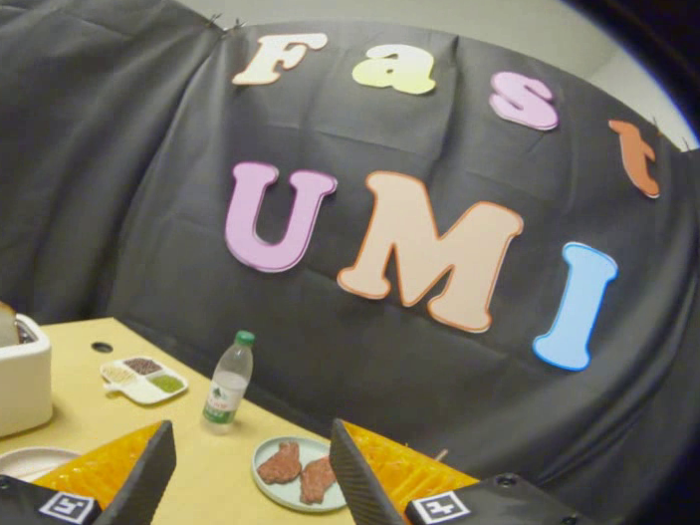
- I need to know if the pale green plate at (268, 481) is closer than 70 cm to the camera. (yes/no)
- yes
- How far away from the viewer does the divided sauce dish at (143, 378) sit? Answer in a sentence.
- It's roughly 52.5 cm from the lens.
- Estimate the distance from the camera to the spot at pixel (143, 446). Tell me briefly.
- About 8.5 cm from the camera.
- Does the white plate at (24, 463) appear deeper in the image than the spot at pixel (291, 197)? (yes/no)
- no
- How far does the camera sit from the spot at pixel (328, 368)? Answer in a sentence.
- I'd say 72.5 cm.
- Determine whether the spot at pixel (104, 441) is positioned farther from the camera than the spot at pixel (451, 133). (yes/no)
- no
